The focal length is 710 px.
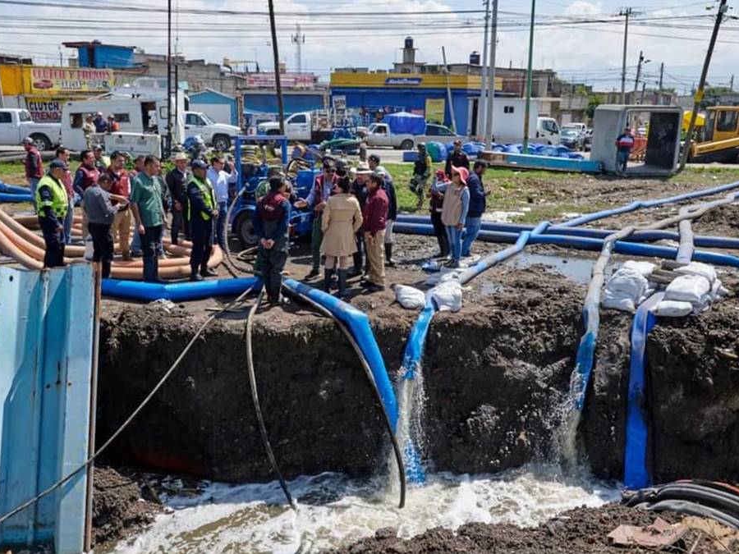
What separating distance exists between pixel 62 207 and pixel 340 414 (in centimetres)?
419

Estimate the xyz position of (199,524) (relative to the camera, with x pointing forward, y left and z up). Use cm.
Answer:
(709, 171, -249)

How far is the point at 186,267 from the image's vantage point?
30.7 ft

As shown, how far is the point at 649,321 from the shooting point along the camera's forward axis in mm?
7985

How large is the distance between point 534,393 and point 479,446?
34.4 inches

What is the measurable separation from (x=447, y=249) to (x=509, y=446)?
3.87 m

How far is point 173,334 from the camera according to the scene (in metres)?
7.57

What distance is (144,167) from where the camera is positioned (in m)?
8.80

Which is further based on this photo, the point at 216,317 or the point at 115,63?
the point at 115,63

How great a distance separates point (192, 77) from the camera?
5163 centimetres

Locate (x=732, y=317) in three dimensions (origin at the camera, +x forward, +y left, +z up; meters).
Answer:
(8.06, -4.09, -0.45)

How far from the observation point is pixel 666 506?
243 inches

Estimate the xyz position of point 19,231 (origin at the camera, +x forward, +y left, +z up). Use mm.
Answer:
(9796, 4911, 634)

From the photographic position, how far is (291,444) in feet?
25.9

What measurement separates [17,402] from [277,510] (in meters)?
2.78

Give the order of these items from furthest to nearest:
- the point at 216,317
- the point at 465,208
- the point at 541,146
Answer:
the point at 541,146 → the point at 465,208 → the point at 216,317

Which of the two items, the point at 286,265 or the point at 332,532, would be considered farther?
the point at 286,265

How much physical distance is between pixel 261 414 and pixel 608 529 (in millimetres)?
3577

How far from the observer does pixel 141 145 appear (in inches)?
804

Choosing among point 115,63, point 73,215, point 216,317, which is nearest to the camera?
point 216,317

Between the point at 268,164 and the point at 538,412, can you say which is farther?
the point at 268,164

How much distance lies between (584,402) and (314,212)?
4845mm

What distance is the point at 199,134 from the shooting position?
27.0m
